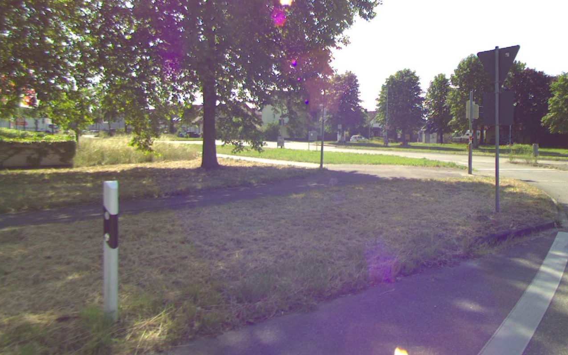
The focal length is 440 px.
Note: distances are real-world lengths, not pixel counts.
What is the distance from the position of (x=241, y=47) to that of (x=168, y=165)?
1048cm

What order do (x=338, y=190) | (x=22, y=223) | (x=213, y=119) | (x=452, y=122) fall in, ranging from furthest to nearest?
(x=452, y=122) → (x=213, y=119) → (x=338, y=190) → (x=22, y=223)

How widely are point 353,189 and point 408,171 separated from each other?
7.64 metres

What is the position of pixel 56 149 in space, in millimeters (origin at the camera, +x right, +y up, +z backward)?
(-11302, 1415, -23002)

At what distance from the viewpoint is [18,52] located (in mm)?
16126

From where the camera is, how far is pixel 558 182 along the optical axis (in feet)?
48.9

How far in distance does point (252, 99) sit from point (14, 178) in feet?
32.1

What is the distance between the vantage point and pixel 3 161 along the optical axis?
70.4ft

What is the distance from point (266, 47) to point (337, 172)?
5.82 metres

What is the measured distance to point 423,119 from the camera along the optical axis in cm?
6214

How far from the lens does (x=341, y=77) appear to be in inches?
2728

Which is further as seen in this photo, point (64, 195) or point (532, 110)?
point (532, 110)

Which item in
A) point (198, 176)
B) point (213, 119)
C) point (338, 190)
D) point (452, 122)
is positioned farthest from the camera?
point (452, 122)

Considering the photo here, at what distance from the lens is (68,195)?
472 inches

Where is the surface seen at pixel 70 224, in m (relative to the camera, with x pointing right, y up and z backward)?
(-3.49, -0.72, -7.65)

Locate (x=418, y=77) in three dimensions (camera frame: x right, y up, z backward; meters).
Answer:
(19.11, 13.66, -60.39)

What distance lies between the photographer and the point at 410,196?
10366 mm

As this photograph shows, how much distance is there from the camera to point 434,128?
69.7 metres

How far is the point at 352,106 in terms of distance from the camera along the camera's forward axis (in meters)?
67.6

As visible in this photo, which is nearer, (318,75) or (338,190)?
(338,190)

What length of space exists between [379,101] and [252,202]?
55257 millimetres

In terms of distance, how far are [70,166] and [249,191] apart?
47.2 feet

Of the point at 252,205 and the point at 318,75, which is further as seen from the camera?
the point at 318,75
